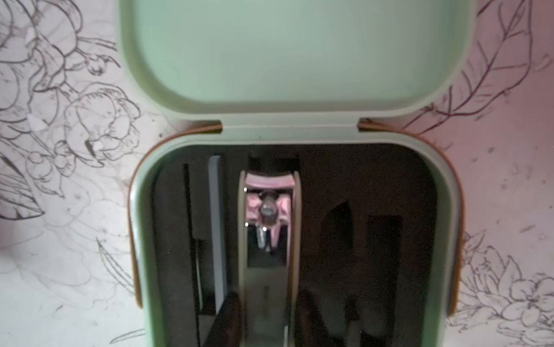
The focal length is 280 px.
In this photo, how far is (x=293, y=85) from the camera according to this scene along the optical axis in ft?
0.295

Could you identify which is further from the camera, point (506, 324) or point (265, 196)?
point (506, 324)

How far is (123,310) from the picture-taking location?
12.7cm

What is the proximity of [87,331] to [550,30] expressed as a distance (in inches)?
8.46

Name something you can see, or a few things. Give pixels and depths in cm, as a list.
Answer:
- slim grey file (218, 217): 9.8 cm
- lid (295, 15): 8.6 cm
- mint-green nail clipper (262, 281): 9.2 cm

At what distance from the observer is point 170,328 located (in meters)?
0.113

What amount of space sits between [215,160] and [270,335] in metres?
0.058

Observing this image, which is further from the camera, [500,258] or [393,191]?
[500,258]

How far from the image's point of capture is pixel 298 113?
87 mm

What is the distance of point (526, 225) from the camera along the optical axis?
4.46 inches

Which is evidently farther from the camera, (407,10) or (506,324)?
(506,324)

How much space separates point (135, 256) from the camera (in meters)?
0.099

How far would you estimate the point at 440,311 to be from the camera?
0.338 ft

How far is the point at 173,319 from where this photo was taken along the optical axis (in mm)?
112

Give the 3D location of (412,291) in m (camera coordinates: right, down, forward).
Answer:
(0.049, 0.039, 0.106)

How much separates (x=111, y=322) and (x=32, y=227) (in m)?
0.052

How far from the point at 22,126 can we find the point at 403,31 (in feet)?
0.478

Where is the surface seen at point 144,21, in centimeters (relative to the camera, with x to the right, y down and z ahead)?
(-4.3, -4.7, 8.6)
